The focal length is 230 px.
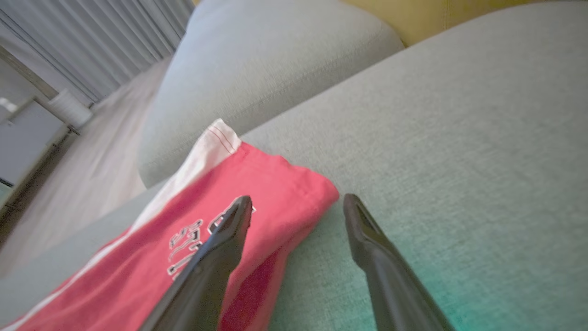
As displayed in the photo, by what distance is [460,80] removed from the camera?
17.0 centimetres

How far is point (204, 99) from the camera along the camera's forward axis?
410 millimetres

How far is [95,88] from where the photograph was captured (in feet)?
9.474

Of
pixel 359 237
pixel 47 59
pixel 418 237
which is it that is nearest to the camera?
pixel 359 237

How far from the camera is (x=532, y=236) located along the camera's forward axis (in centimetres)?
9.3

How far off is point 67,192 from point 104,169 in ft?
1.132

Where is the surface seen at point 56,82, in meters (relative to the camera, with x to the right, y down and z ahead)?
(-2.857, -1.221, 2.562)

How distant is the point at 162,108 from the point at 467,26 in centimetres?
51.8

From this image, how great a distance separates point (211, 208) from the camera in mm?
168

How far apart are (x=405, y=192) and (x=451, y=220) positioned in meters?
0.026

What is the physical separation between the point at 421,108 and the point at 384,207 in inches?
3.57

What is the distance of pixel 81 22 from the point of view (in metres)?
2.425

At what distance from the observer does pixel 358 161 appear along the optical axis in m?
0.155

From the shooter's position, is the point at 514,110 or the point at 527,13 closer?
the point at 514,110

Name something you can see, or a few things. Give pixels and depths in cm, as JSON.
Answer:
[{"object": "shorts", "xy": [183, 239], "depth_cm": 15.5}]

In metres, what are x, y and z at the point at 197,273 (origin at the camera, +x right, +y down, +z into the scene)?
(-0.030, 0.027, 0.069)

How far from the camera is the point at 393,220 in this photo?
120 millimetres

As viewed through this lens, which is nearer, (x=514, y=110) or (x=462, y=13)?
(x=514, y=110)
